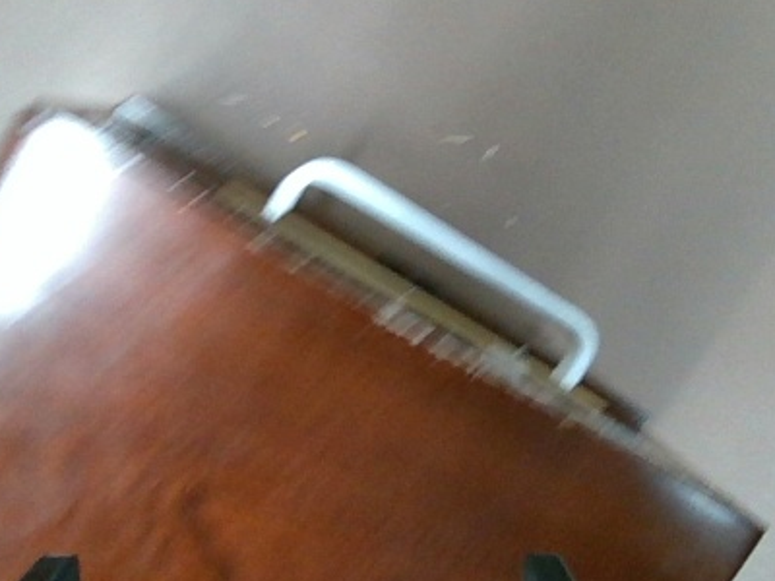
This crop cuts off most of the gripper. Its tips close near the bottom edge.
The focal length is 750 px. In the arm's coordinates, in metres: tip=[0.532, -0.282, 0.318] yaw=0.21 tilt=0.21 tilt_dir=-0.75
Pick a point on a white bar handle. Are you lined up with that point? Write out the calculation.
White bar handle: pixel (332, 175)
Going straight down, the gripper lands at: (282, 376)
Gap right in the picture ≈ 0.040 m
Gap up in the picture ≈ 0.053 m
Picture right, in the arm's axes = (cos(yaw), sin(yaw)) = (cos(0.21), sin(0.21)) = (0.978, 0.208)
Picture up, in the arm's axes = (-sin(yaw), cos(yaw)) = (-0.208, 0.978)
Move = gap right * picture right + gap up * picture up = 0.040 * (0.978, 0.208) + 0.053 * (-0.208, 0.978) = (0.028, 0.060) m
Goal = tip + move = (0.532, -0.282) + (0.028, 0.060) = (0.560, -0.222) m
Distance to move = sqrt(0.028^2 + 0.060^2) = 0.066 m
Lined up (within 0.02 m)? 0.066 >= 0.02, so no
